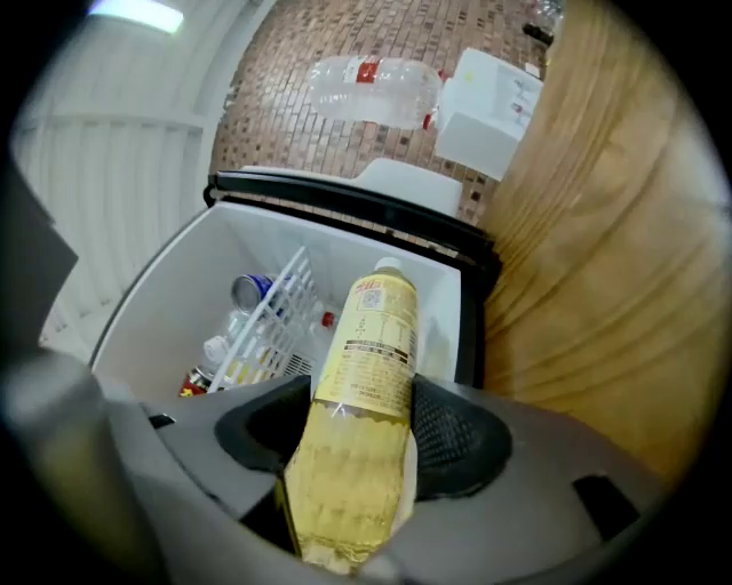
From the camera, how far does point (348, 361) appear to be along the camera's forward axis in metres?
0.08

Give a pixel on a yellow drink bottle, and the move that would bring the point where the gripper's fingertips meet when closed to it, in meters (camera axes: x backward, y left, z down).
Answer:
[364, 377], offset (0.030, -0.007, -0.011)

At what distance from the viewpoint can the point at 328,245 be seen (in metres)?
0.27

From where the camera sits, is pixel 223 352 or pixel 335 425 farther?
pixel 223 352

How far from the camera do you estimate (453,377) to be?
0.14 metres

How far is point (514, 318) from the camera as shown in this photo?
14.6 centimetres

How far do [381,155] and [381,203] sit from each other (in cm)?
84.1

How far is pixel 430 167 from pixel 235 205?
2.938 ft

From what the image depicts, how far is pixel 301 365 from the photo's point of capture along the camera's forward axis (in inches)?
12.71

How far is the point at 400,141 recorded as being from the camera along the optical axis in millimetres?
738

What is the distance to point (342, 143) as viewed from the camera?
0.80 meters

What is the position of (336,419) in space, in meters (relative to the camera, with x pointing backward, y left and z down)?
(-0.066, 0.012, 0.059)

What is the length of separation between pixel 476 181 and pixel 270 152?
4.141ft

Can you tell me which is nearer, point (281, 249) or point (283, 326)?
point (283, 326)

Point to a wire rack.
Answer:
[264,307]

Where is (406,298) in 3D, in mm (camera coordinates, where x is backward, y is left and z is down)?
(-105, -26, 6)

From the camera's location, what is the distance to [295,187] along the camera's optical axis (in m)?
0.22

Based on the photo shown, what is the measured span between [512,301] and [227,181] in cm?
47.7

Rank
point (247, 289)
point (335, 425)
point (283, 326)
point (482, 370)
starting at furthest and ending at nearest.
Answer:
point (283, 326)
point (247, 289)
point (482, 370)
point (335, 425)
